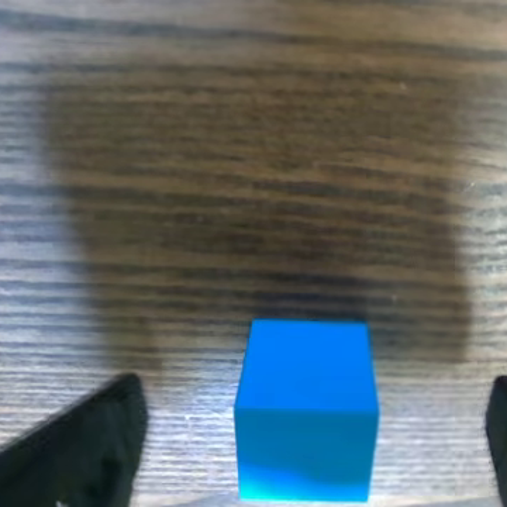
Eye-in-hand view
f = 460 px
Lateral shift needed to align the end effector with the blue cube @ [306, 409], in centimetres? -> The arm's lateral step to align the jaws with the blue cube @ [306, 409] is 0.2cm to the left.
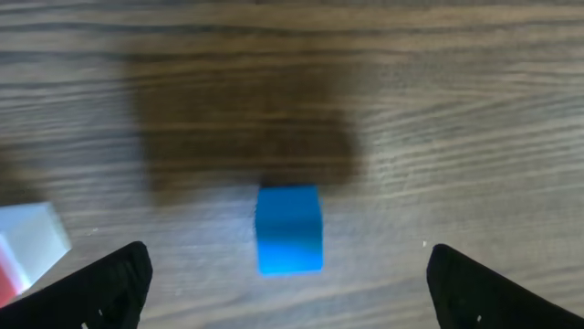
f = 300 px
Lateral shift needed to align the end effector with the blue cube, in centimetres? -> The arm's lateral step to align the jaws with the blue cube is 0.1cm to the left.
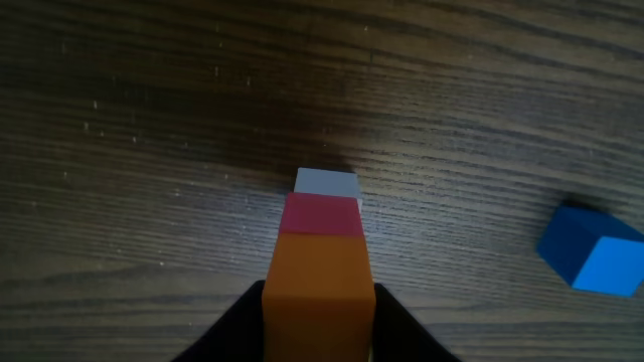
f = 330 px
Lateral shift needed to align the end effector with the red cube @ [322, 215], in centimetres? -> The arm's lateral step to align the jaws with the red cube @ [322, 215] is 0.1cm to the right.
